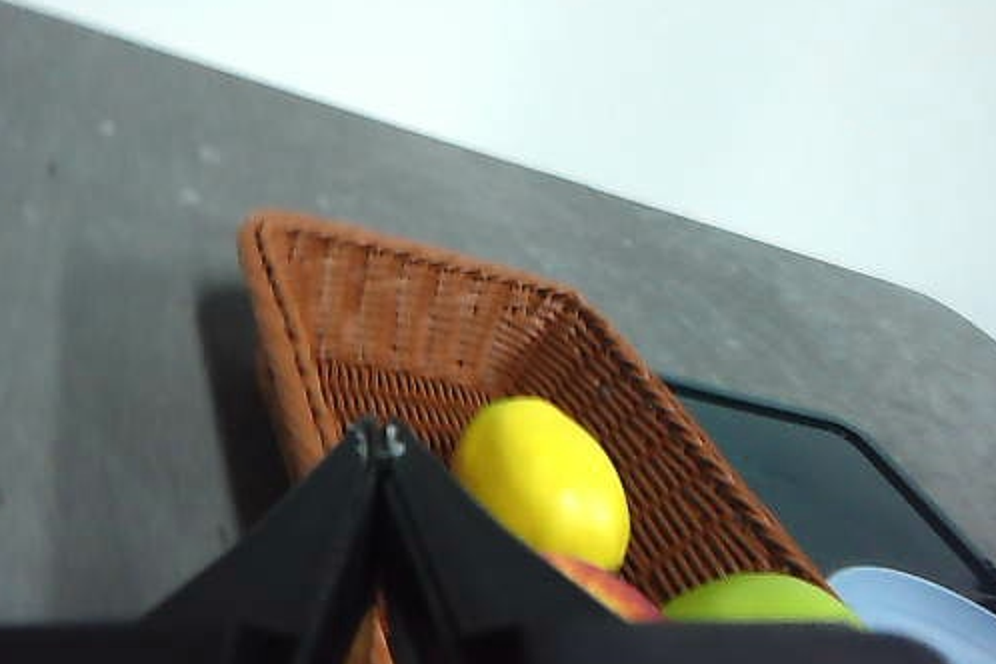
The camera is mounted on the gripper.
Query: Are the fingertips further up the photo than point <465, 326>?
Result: no
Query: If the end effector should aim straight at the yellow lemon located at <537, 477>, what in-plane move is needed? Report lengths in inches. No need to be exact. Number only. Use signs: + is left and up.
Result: [-2, -4]
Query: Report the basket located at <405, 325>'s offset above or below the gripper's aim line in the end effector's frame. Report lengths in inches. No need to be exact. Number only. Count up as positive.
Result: -4
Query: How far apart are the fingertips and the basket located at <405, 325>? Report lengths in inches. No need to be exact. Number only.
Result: 12
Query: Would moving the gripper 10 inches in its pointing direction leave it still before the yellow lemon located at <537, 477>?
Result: no
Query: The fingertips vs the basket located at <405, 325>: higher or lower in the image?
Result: lower
